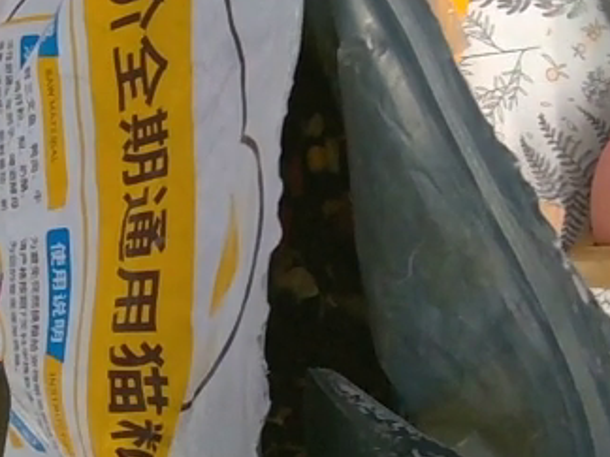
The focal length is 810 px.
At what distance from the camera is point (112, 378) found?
15.9 centimetres

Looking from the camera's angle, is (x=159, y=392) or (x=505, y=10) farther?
(x=505, y=10)

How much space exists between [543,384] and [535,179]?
1.279 ft

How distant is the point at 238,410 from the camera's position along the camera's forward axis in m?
0.129

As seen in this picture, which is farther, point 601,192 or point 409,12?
point 601,192

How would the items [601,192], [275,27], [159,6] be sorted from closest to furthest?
[275,27] → [159,6] → [601,192]

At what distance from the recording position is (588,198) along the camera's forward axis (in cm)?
53.6

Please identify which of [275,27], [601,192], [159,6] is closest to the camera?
[275,27]

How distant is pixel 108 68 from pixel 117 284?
0.047 meters

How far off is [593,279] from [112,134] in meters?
0.403

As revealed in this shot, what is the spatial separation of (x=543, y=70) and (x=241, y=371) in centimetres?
44.1

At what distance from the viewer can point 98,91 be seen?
172 mm

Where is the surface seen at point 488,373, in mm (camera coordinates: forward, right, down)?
(151, 32, 26)

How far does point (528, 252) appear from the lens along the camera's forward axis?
148mm

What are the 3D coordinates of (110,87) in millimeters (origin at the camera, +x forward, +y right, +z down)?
(169, -41, -30)

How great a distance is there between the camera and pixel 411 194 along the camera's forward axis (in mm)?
150

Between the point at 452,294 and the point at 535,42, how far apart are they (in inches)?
16.12

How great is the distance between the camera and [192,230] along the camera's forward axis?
144mm

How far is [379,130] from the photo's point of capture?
15.0cm

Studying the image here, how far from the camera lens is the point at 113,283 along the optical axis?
0.532 feet

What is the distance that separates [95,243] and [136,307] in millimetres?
22

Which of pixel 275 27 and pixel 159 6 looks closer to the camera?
pixel 275 27

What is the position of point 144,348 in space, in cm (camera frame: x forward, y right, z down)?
(15.2, -3.1, 2.3)
